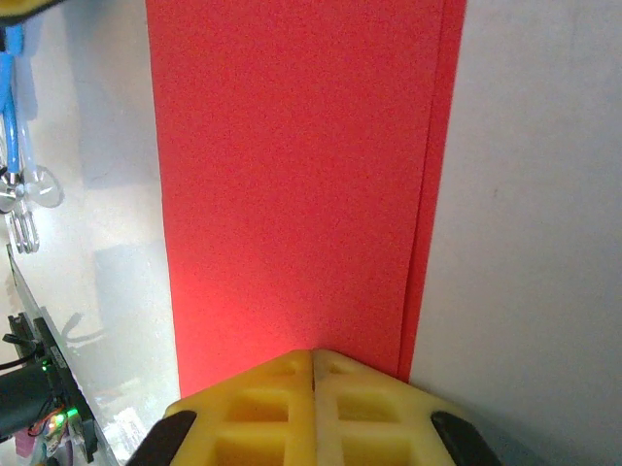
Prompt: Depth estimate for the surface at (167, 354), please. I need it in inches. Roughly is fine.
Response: About 7 in.

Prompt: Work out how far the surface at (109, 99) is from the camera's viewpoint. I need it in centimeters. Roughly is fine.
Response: It's roughly 16 cm from the lens.

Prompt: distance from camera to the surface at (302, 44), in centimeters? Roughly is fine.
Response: Its depth is about 8 cm.

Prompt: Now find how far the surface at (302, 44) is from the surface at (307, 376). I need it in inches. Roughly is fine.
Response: They're about 3 in apart.

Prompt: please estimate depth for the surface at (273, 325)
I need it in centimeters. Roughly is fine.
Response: Maybe 11 cm.

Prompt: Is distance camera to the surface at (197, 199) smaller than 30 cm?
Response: yep

